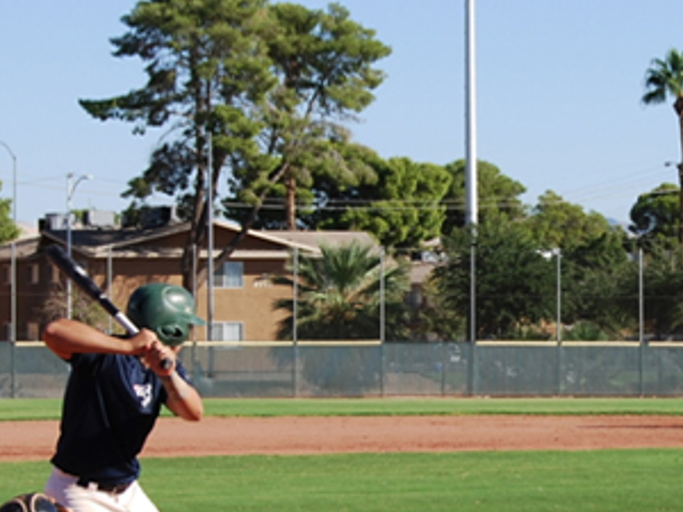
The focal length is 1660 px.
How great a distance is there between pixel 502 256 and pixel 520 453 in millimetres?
32283

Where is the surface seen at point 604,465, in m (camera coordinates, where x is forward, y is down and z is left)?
(23.60, 3.00, -3.77)

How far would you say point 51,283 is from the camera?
68085 millimetres

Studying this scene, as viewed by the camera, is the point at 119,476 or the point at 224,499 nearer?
the point at 119,476

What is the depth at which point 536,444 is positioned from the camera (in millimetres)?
28555

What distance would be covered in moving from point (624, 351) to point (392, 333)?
12.7m

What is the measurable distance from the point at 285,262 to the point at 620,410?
1292 inches

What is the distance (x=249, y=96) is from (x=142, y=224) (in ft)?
33.2

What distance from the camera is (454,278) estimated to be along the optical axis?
58.5 meters

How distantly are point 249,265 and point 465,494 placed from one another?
5305 centimetres

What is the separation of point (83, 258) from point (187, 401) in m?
60.7

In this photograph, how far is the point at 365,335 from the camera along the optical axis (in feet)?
188

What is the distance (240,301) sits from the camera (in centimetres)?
7213

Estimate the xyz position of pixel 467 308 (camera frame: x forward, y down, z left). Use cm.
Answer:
(5824, 184, -444)

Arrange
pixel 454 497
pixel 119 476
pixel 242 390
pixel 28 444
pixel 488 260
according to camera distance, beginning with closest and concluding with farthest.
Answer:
pixel 119 476 → pixel 454 497 → pixel 28 444 → pixel 242 390 → pixel 488 260

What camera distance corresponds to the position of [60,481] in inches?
298

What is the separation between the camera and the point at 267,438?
99.5 feet

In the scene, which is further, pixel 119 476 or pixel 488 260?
pixel 488 260

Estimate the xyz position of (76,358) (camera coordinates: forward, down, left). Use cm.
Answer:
(760, 46, 119)

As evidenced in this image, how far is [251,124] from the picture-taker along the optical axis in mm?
67936

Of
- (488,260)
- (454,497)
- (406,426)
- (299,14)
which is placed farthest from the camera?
(299,14)

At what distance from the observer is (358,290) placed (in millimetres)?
60497

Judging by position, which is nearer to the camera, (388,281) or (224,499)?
(224,499)
